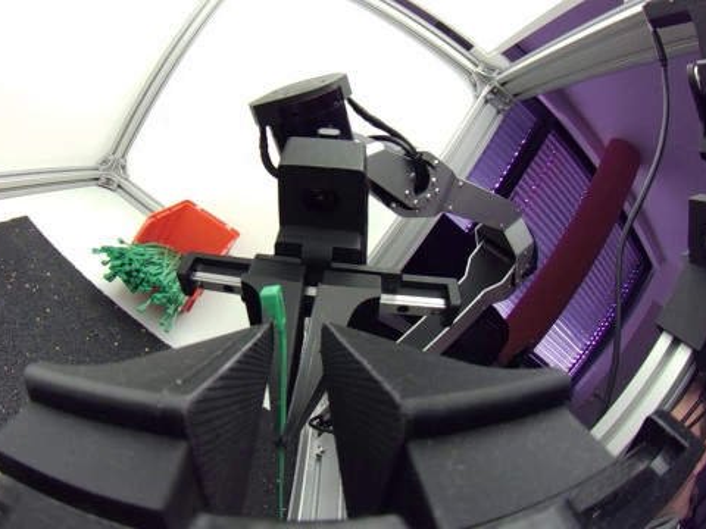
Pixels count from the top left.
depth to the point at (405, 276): 18.8 centimetres.
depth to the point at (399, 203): 27.0 centimetres.
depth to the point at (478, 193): 32.2 centimetres.
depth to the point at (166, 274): 44.1 centimetres.
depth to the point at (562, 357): 276.4 centimetres.
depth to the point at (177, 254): 55.2 centimetres.
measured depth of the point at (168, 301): 41.6 centimetres.
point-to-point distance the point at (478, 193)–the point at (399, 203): 10.8 centimetres.
